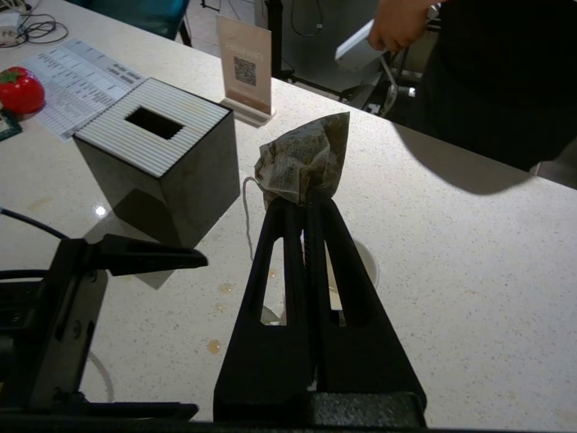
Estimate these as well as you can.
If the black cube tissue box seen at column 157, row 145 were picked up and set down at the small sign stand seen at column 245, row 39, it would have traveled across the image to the right.
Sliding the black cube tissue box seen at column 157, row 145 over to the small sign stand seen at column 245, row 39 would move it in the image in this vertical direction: up.
